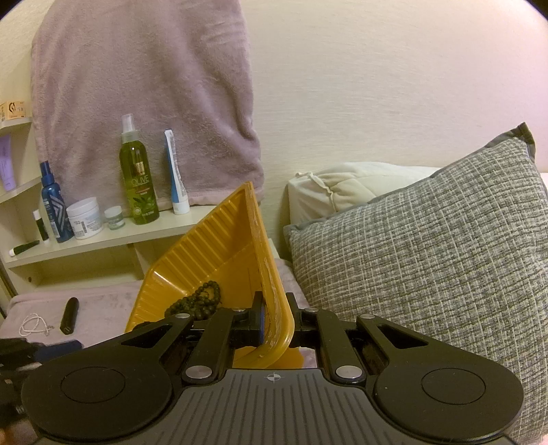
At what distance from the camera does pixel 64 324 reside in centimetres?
27.0

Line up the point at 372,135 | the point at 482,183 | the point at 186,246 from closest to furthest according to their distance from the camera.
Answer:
the point at 482,183 → the point at 186,246 → the point at 372,135

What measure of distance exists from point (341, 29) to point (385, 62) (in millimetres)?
120

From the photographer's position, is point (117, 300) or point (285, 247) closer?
point (117, 300)

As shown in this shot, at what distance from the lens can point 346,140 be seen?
482mm

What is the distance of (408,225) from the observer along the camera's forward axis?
0.253 m

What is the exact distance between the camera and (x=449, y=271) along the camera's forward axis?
0.655ft

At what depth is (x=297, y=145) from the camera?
46.6 cm

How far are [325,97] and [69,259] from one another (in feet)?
2.066

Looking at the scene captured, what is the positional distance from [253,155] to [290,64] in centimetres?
19.4

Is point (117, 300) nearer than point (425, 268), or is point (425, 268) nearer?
point (425, 268)

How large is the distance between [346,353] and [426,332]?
0.189 meters

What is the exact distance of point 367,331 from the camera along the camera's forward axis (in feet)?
0.236

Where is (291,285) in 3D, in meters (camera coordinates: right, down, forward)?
(0.027, 0.074, 0.361)

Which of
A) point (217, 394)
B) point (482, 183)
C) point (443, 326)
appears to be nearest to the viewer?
point (217, 394)

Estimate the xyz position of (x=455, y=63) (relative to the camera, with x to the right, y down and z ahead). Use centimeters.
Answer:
(49.5, -46.2, 43.3)

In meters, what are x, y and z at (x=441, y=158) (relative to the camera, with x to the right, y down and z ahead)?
(0.452, -0.202, 0.548)

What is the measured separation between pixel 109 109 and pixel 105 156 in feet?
0.272

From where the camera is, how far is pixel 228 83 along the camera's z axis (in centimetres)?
34.4

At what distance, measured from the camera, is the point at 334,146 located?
0.481m

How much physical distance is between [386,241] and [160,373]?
0.262 m

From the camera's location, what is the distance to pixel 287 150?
0.466 meters

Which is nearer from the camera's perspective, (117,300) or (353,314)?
(353,314)
